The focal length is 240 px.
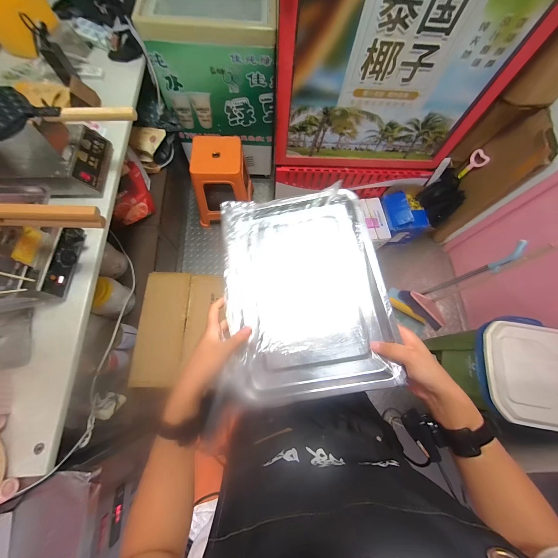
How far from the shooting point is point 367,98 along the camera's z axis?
3.333 feet

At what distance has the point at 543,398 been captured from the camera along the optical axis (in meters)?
0.90

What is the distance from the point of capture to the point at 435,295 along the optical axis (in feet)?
4.97

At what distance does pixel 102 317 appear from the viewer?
0.94 m

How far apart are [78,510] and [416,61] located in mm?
1702

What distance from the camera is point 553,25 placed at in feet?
2.63

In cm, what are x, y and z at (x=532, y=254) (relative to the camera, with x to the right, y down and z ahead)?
(83.9, -8.1, 78.6)

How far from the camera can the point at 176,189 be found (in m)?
1.46

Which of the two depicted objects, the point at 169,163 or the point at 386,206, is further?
the point at 386,206

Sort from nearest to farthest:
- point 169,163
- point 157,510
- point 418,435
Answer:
1. point 157,510
2. point 418,435
3. point 169,163

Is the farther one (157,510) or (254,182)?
(254,182)

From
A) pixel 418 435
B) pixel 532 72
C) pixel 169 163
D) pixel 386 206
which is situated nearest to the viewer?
pixel 418 435

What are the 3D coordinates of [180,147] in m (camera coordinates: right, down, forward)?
(-0.624, -0.837, 1.508)

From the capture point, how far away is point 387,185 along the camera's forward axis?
4.879 feet

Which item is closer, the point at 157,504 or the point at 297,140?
the point at 157,504

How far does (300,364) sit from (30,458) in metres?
0.70

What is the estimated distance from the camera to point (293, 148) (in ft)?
4.09

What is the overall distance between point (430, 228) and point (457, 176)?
364 mm

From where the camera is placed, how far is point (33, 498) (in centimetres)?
55.3

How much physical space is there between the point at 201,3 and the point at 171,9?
5.14 inches

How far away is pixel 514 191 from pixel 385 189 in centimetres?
61.9

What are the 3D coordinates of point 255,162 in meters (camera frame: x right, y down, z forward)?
(-0.166, -0.815, 1.659)

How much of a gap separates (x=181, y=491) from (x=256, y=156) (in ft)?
5.65
